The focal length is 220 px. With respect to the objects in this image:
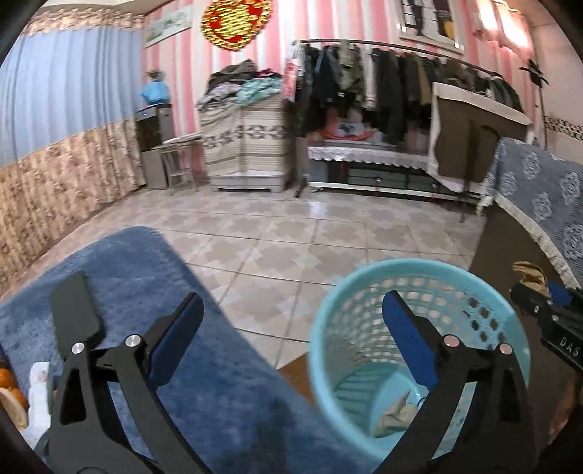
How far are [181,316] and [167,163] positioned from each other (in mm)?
2693

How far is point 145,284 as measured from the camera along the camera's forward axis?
0.782 ft

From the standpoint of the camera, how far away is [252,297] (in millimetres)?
904

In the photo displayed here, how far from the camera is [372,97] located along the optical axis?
135.2 centimetres

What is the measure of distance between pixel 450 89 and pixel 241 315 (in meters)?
1.91

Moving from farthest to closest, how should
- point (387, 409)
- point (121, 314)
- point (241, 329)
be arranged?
point (241, 329), point (387, 409), point (121, 314)

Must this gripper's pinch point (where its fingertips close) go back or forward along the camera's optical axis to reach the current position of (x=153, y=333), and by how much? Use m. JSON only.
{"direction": "back", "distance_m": 0.060}

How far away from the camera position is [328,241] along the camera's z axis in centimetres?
126.4

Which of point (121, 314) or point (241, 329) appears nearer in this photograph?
point (121, 314)

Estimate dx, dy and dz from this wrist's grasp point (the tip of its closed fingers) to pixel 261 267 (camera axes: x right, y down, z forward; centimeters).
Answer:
(-14.7, 13.5, 94.6)

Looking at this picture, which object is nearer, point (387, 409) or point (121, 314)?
point (121, 314)

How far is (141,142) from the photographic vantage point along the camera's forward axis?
2.18m

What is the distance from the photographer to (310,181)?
6.387 ft

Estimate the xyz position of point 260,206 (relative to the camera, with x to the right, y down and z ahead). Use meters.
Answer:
(-0.243, -0.200, 1.737)

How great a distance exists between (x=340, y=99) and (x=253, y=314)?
161.1 cm

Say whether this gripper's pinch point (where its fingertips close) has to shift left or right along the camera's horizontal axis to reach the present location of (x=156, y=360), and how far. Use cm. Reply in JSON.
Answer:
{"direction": "left", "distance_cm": 4.7}

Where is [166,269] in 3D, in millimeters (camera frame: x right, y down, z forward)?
(-175, 53, 279)

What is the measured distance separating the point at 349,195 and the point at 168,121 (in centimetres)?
223.2

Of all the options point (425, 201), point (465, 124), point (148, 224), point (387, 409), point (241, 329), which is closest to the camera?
point (387, 409)

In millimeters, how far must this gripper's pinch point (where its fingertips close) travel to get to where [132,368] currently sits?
97

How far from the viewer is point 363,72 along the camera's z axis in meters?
1.31

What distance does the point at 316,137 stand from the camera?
1976 mm

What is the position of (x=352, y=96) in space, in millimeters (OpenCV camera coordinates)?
(486, -1082, 1517)

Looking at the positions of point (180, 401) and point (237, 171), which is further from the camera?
point (237, 171)

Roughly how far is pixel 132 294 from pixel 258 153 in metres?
1.76

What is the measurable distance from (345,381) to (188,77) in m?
2.93

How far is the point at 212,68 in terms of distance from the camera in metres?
1.88
